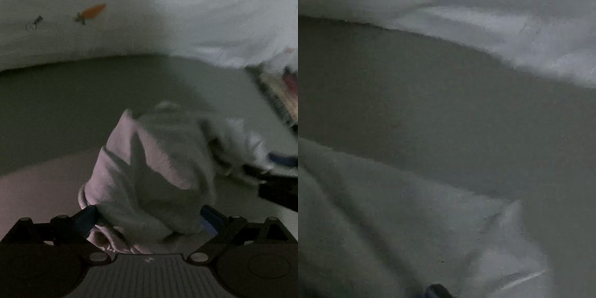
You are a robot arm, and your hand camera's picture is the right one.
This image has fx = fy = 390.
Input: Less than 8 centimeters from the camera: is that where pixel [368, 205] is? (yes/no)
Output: No.
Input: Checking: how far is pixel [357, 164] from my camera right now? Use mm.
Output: 187 millimeters.
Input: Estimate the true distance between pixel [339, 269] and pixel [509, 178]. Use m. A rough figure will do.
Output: 0.11 meters.
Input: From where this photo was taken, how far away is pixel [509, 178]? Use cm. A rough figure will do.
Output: 22 centimeters.
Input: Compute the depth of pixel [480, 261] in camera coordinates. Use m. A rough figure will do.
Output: 0.18 meters.
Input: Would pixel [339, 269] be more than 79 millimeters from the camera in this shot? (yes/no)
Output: Yes.
